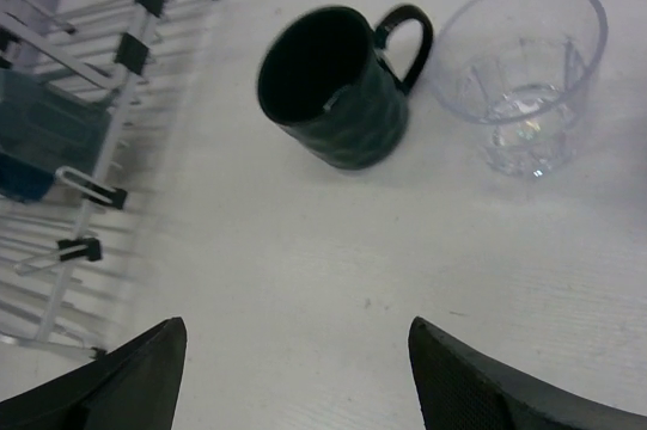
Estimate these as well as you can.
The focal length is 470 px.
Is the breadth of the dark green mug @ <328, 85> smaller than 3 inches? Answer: No.
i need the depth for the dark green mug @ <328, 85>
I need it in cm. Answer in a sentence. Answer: The dark green mug @ <328, 85> sits 37.6 centimeters from the camera.
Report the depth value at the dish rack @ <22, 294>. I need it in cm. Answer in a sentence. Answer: The estimated depth of the dish rack @ <22, 294> from the camera is 57.8 centimeters.
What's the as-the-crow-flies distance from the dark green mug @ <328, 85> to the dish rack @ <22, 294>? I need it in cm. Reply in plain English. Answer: Straight-line distance, the dark green mug @ <328, 85> to the dish rack @ <22, 294>: 45.6 centimeters.
